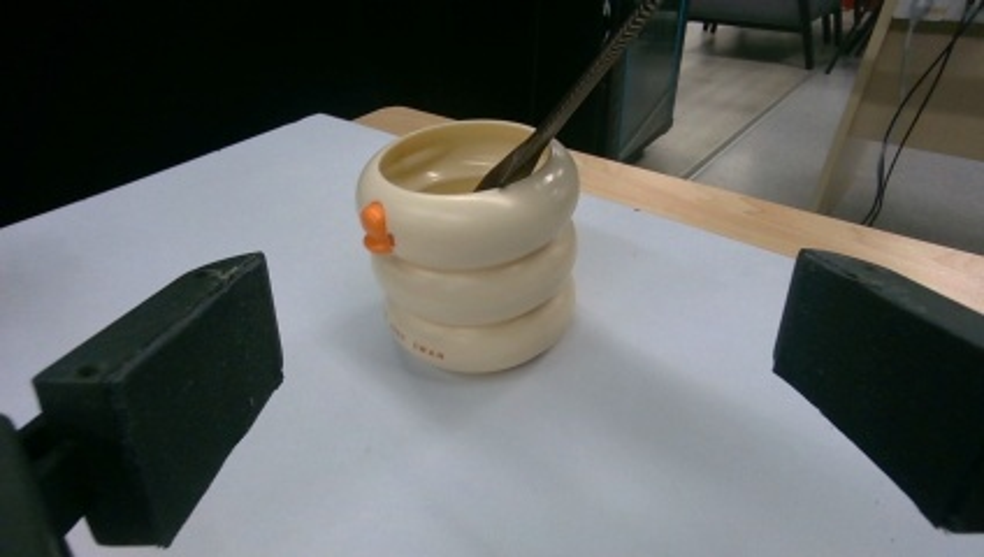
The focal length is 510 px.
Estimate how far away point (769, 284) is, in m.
0.296
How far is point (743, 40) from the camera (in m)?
3.312
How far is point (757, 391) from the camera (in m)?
0.236
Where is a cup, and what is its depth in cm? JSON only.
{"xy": [469, 249], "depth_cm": 20.5}
